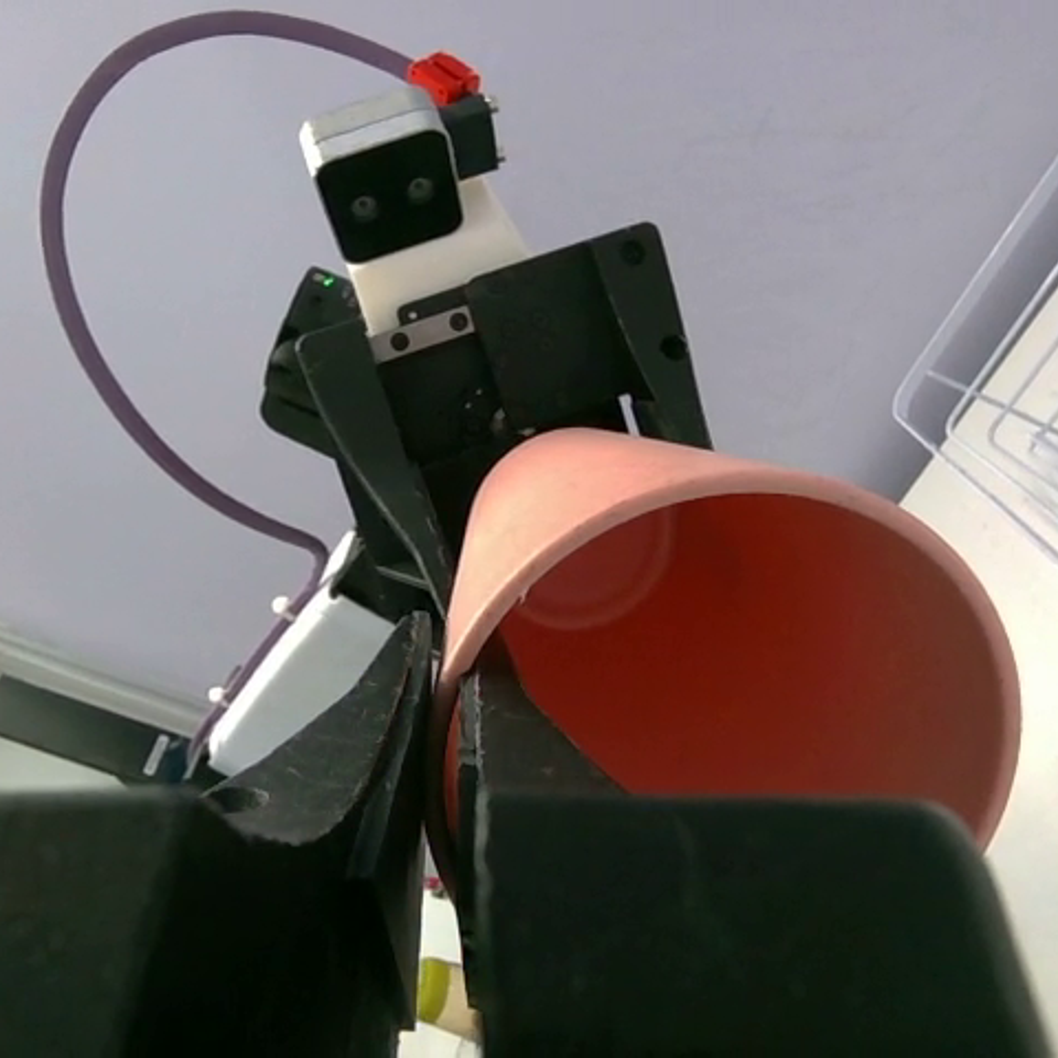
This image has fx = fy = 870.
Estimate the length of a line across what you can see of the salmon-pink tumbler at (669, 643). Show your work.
Real size ≈ 7.8 cm
Edges: (444, 657), (998, 623)
Apparent size = √((998 − 444)² + (657 − 623)²) = 555 px
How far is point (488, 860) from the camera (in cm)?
3.3
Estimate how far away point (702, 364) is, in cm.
72.0
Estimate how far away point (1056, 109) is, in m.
0.619
